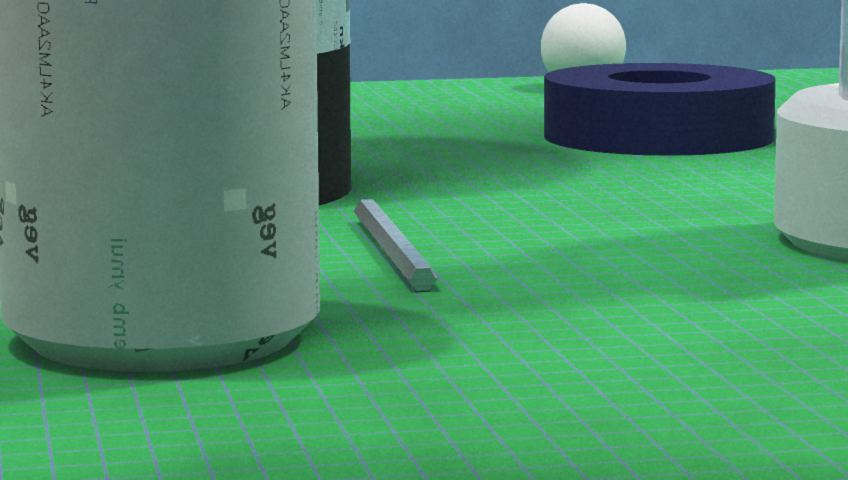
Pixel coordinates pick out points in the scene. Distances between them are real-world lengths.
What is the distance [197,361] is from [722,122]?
0.944 feet

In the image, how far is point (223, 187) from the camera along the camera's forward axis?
16.60 inches

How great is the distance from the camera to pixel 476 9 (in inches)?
46.45

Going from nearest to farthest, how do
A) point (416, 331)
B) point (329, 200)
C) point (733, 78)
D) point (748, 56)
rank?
point (416, 331), point (329, 200), point (733, 78), point (748, 56)

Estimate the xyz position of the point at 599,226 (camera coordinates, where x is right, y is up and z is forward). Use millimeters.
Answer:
(44, 3, 571)

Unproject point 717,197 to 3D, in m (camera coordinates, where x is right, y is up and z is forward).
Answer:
(0.078, 0.011, 0.610)

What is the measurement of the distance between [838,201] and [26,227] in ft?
0.64

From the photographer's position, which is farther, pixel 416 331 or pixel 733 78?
pixel 733 78

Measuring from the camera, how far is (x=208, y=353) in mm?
429

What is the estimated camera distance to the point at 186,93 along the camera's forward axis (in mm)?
416

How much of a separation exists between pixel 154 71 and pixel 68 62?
0.053 feet

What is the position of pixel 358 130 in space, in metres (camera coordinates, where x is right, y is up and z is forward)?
(-0.021, 0.035, 0.729)

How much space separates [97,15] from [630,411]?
11.9 cm

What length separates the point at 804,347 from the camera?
0.45 metres

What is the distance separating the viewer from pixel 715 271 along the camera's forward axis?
1.699ft

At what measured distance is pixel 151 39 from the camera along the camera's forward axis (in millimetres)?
413

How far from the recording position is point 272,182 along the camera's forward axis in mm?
429

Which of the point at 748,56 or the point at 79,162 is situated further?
the point at 748,56

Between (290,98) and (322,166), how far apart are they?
169mm

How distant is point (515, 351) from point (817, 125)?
11.8cm

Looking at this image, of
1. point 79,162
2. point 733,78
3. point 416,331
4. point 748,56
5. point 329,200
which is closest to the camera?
point 79,162

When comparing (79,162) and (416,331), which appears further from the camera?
(416,331)

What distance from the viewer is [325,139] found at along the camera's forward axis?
0.60m
